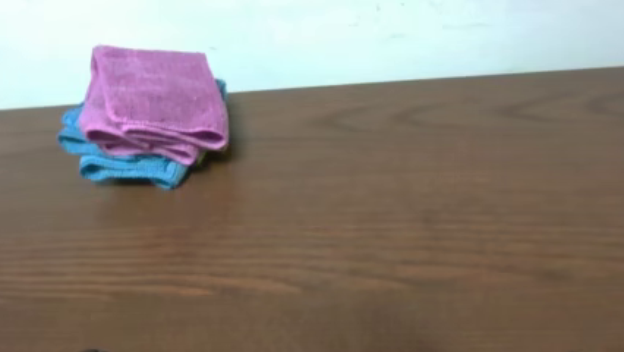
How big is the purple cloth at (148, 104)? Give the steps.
Real span ≈ 12.2 cm
Edge pixels: (85, 100), (225, 111)
Span in pixels = √((225 - 85)² + (111 - 100)²) = 140 px
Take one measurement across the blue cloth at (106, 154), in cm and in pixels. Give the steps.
Real span ≈ 10.3 cm
Edge pixels: (62, 128), (163, 188)
Span in pixels = √((163 - 62)² + (188 - 128)²) = 117 px
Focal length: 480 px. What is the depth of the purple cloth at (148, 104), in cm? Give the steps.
Distance = focal length · real span / span in pixels = 480 · 12.2 / 140 = 41.8 cm
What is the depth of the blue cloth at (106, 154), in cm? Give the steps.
Distance = focal length · real span / span in pixels = 480 · 10.3 / 117 = 42.3 cm
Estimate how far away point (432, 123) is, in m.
0.511
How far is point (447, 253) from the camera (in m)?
0.349
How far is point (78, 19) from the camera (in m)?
0.606
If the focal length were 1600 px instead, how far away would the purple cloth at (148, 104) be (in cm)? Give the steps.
Distance = focal length · real span / span in pixels = 1600 · 12.2 / 140 = 139.4 cm
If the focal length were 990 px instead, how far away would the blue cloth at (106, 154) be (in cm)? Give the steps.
Distance = focal length · real span / span in pixels = 990 · 10.3 / 117 = 87.2 cm
